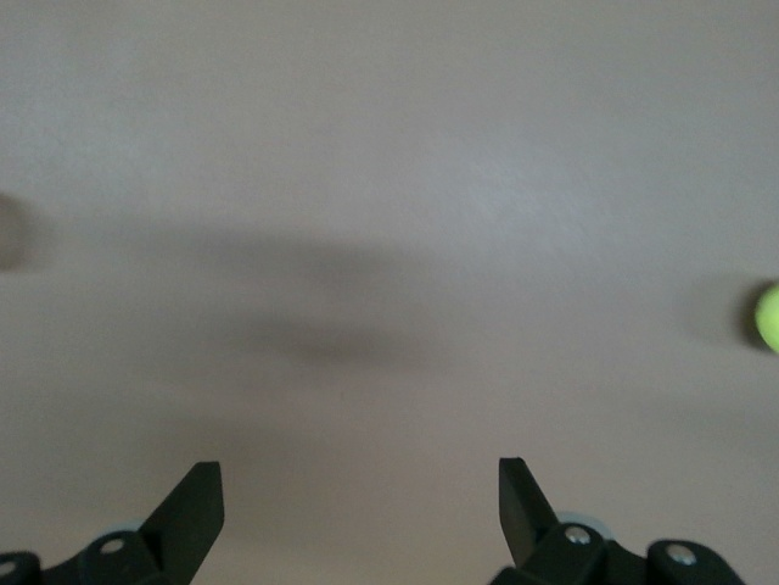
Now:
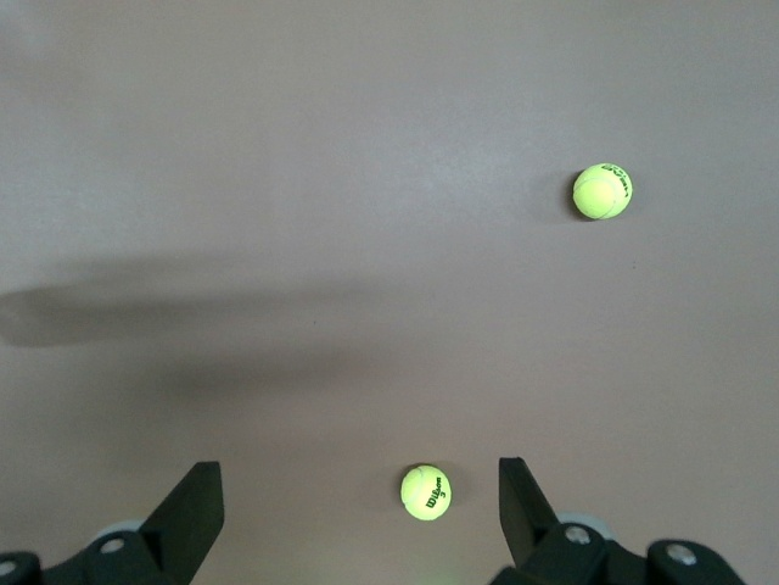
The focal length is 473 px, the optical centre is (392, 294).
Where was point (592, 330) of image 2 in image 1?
[725, 502]
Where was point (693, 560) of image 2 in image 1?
on the gripper
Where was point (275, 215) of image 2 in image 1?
[323, 240]
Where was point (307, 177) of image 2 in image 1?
[379, 198]
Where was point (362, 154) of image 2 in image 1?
[464, 183]
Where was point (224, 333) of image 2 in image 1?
[217, 380]
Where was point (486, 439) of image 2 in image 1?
out of view
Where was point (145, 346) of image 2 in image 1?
[110, 372]
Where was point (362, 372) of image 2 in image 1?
[389, 477]
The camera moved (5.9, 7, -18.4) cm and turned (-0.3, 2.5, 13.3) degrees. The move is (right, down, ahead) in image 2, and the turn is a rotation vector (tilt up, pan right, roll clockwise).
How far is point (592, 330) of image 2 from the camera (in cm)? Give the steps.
In image 1: (725, 502)
Lens distortion: small
Corrected for the turn = (725, 502) rotated by (0.3, -2.5, -13.3) degrees = (731, 416)
Disparity in x = 731 − 592 = 139 px
Pixels from centre = 731 − 392 = 339 px
Depth = (focal length × move right − pixels from centre × move ahead) / disparity = (473 × 5.9 − 339 × (-18.4)) / 139 = (2790.7 − (-6237.6)) / 139 = 9028.3 / 139 = 65.0 cm
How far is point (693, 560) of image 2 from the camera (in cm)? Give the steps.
In image 1: it moves with the camera, so can't triangulate
Depth ≈ 9.3 cm
